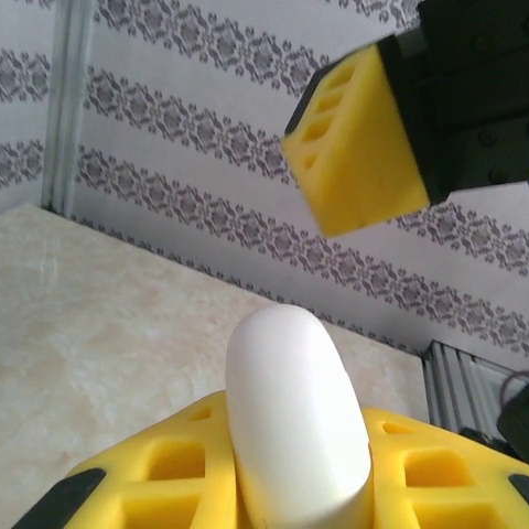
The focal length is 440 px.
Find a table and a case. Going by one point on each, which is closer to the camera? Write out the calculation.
Table: at (92, 365), depth ≈ 46.8 cm
Case: at (294, 413), depth ≈ 6.4 cm
Compare the depths: 6.4 < 46.8
Closer to the camera: case
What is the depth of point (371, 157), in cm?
12.9
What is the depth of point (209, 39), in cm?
65.2
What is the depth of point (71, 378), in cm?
44.4
